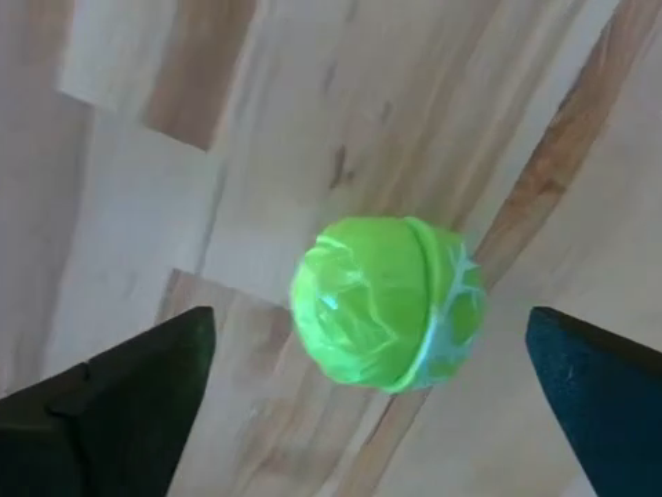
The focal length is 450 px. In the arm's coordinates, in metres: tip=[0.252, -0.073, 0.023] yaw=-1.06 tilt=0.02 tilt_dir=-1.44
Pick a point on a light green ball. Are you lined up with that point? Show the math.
Light green ball: at (388, 294)
Spot straight below the gripper: (382, 330)
Offset right in the picture ~ 0.001 m
Offset up in the picture ~ 0.011 m
Picture right, in the arm's axes = (cos(yaw), sin(yaw)) = (cos(-1.06), sin(-1.06)) = (0.489, -0.872)
Picture up, in the arm's axes = (-sin(yaw), cos(yaw)) = (0.872, 0.489)
Move = offset right * picture right + offset up * picture up = 0.001 * (0.489, -0.872) + 0.011 * (0.872, 0.489) = (0.010, 0.005) m
Goal = tip + move = (0.252, -0.073) + (0.010, 0.005) = (0.262, -0.068) m
Distance to move = sqrt(0.010**2 + 0.005**2) = 0.011 m
Lined up (within 0.02 m)? 0.011 < 0.02, so yes
